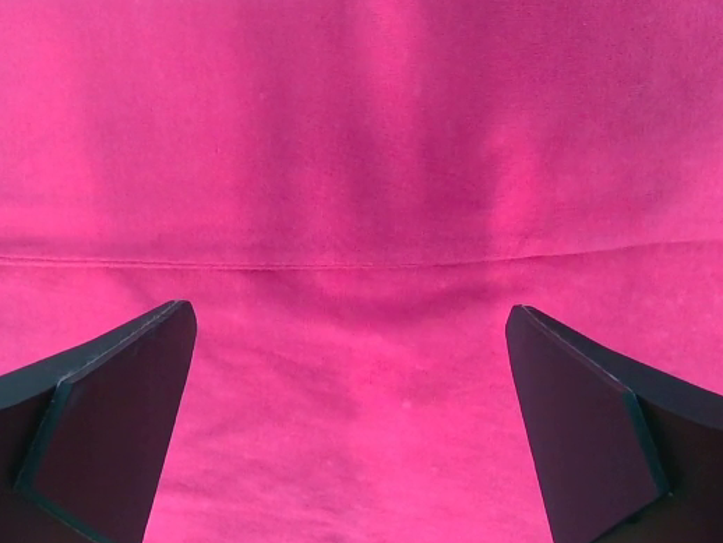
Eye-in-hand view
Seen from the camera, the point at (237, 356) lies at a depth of 24 cm.
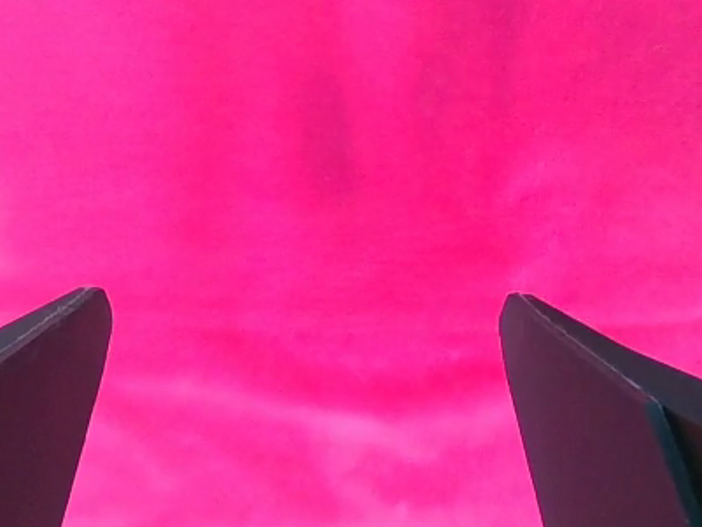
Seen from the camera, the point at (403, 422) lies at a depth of 22 cm.
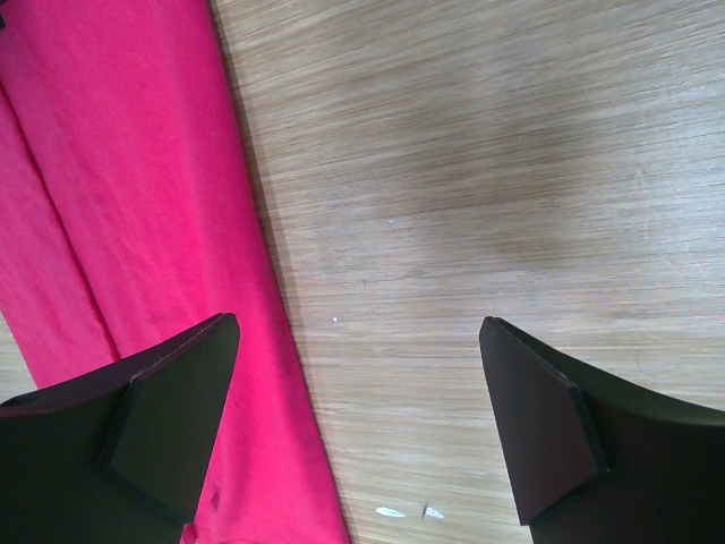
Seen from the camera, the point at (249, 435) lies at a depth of 27 cm.
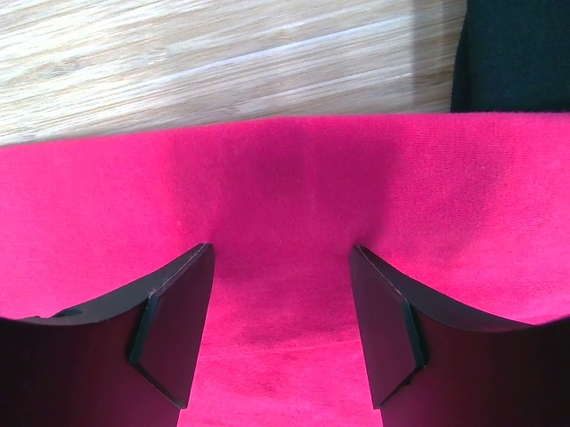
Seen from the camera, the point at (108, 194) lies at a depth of 16 cm.
